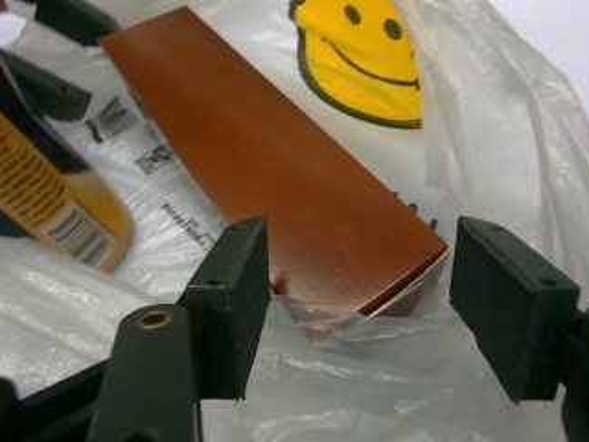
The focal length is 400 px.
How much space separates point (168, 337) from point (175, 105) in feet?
0.454

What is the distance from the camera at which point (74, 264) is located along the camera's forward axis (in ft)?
0.536

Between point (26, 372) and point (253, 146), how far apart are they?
0.110 metres

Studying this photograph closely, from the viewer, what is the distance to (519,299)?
0.225ft

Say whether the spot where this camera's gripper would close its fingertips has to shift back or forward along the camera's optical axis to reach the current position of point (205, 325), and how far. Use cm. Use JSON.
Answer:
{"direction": "back", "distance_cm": 4.1}

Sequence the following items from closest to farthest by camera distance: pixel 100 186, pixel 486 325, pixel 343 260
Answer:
pixel 486 325, pixel 343 260, pixel 100 186

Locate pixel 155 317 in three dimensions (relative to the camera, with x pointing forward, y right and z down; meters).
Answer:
(0.068, -0.023, 0.016)

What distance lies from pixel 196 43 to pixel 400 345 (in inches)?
6.60

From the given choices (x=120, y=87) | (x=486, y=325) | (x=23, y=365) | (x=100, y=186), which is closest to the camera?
(x=486, y=325)

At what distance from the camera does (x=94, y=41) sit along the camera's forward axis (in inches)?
8.93

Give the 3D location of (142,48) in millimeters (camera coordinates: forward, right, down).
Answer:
(202, -74, -85)

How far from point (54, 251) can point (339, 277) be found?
11.2cm

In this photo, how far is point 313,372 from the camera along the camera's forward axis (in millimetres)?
125

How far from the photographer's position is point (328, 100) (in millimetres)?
231

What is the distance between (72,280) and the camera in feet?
0.538

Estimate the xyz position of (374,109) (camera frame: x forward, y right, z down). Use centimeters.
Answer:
(22.3, 4.5, -6.3)

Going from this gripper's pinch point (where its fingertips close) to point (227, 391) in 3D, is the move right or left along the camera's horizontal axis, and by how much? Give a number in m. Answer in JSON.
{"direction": "left", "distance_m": 0.030}

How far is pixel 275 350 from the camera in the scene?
130 millimetres

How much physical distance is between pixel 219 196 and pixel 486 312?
0.090m

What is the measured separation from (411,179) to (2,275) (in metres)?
0.176

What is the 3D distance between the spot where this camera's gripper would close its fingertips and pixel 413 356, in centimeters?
4.5

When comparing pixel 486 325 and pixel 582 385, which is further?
pixel 486 325

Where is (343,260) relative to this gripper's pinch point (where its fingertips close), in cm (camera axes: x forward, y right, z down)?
(-0.1, -0.4, 0.5)

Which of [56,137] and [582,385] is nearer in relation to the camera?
[582,385]

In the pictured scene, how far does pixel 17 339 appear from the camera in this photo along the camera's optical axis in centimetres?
15.3

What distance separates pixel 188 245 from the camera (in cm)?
18.4

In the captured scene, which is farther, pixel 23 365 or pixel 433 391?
pixel 23 365
